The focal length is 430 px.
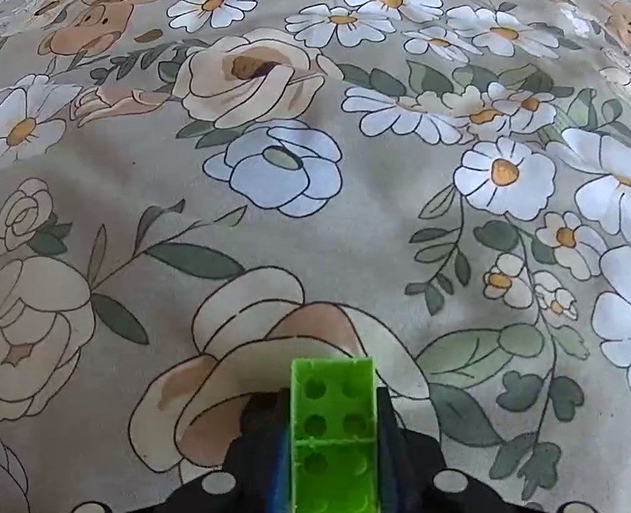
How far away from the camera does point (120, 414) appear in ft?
0.358

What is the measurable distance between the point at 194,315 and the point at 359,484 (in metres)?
0.069

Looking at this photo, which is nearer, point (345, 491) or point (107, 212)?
point (345, 491)

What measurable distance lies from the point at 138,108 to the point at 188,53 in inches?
2.00

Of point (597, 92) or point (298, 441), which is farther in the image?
point (597, 92)

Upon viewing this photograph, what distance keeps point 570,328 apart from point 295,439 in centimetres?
9.8

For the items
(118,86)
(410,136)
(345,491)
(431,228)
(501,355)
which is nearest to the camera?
(345,491)

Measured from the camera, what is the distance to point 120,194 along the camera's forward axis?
0.153 meters

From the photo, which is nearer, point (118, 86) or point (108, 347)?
point (108, 347)

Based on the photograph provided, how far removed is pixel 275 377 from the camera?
4.55 inches

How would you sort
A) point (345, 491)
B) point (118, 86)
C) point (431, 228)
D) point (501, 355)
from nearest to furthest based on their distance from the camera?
1. point (345, 491)
2. point (501, 355)
3. point (431, 228)
4. point (118, 86)

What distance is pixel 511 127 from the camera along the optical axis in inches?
6.98

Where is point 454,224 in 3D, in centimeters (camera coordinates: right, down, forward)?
(4.9, -1.2, 14.6)

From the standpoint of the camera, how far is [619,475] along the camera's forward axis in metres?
0.097

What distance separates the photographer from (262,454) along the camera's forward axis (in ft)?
0.287

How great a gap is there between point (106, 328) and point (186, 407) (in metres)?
0.039

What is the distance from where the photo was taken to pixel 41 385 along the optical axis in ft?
0.372

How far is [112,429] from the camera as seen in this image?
0.107 m

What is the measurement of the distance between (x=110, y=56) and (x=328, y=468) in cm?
25.0

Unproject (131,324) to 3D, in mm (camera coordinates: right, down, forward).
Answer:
(-58, 20, 124)

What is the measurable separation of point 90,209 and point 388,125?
0.126 m

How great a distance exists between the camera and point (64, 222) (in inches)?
5.83

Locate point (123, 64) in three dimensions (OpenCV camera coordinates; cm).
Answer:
(-11.0, -11.3, 21.0)
